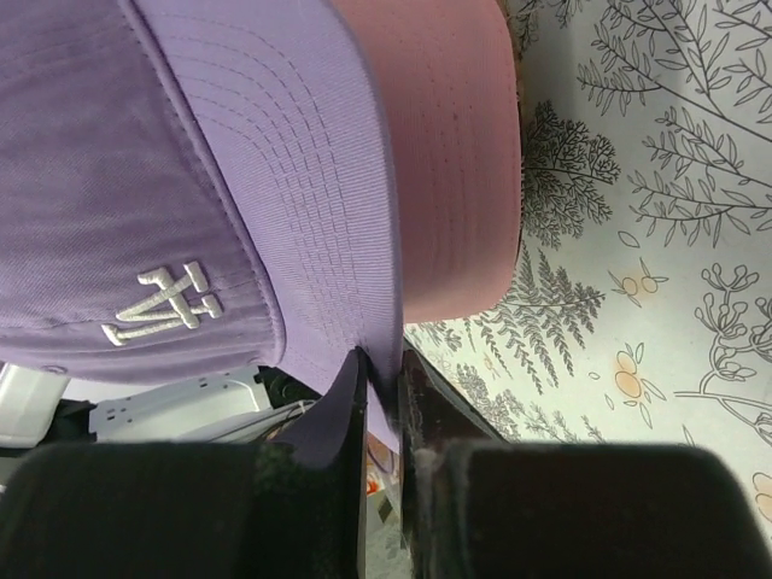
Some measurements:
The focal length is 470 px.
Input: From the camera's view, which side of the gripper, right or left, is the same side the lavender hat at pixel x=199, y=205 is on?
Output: left
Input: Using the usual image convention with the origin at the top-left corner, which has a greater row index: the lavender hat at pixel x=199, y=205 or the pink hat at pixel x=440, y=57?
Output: the lavender hat
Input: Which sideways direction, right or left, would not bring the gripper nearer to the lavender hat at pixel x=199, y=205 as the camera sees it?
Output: right
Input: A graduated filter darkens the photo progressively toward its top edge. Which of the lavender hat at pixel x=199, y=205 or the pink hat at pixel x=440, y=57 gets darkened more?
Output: the pink hat
